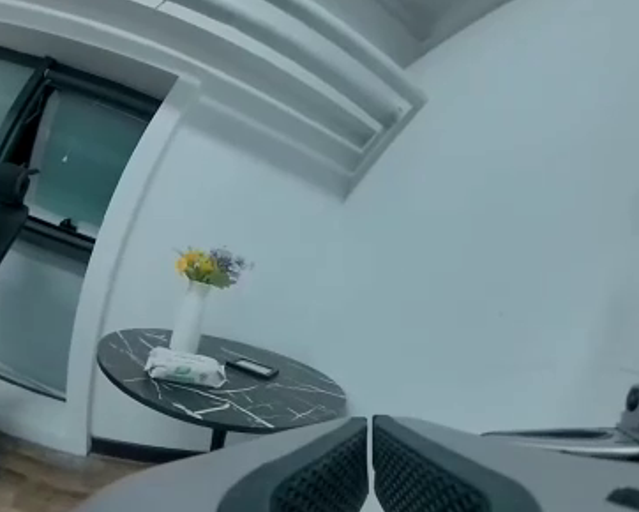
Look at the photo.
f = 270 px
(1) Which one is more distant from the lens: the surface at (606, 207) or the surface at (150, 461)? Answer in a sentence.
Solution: For the surface at (606, 207) versus the surface at (150, 461), the deeper object is the surface at (150, 461).
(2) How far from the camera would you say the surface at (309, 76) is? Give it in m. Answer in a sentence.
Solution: Relative to the camera, the surface at (309, 76) sits at a depth of 1.34 m.
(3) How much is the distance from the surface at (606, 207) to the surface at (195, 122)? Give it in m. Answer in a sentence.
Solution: The estimated distance from the surface at (195, 122) to the surface at (606, 207) is 1.61 m.
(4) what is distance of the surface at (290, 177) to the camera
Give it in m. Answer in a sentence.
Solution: The scene depth at the surface at (290, 177) is 1.45 m.
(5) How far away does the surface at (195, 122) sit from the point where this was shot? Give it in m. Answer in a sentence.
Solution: The distance from the camera to the surface at (195, 122) is 1.25 m.
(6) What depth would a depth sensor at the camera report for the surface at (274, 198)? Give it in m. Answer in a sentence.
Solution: From the lens, the surface at (274, 198) is about 1.41 m away.
